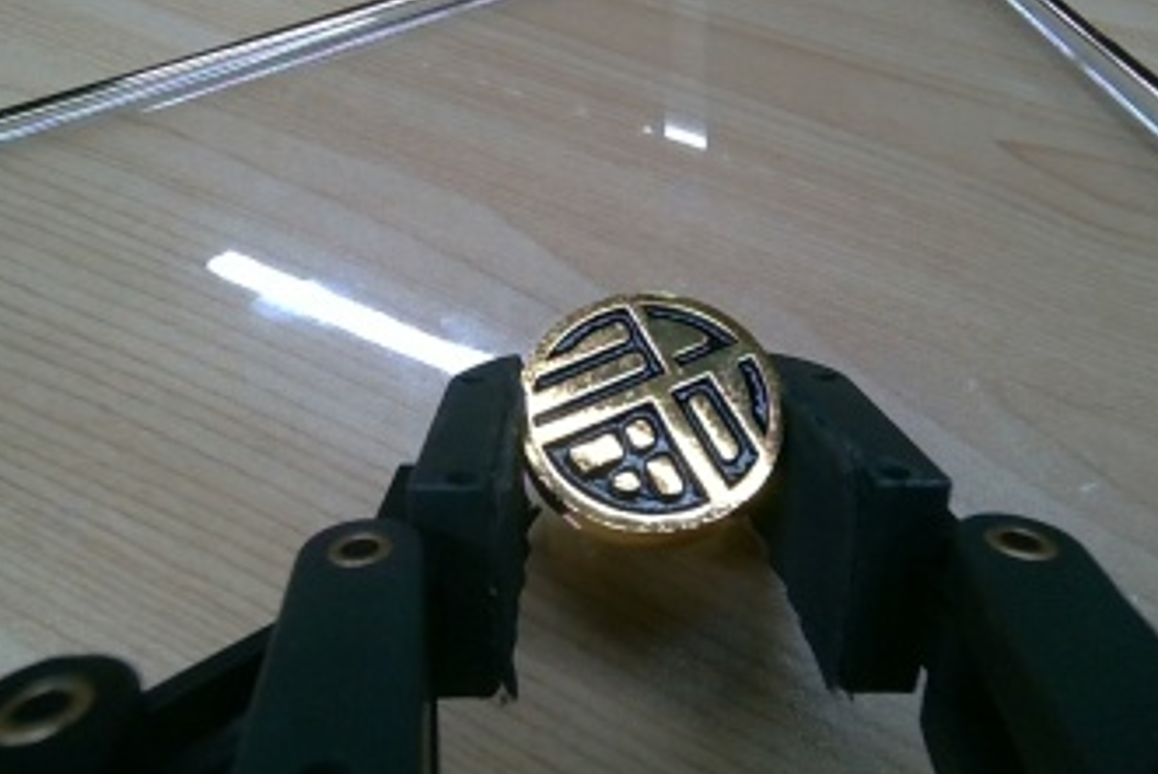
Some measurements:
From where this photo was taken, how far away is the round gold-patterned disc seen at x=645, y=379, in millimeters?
about 88 mm
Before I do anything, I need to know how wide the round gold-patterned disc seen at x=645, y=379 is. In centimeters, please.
about 2.9 cm
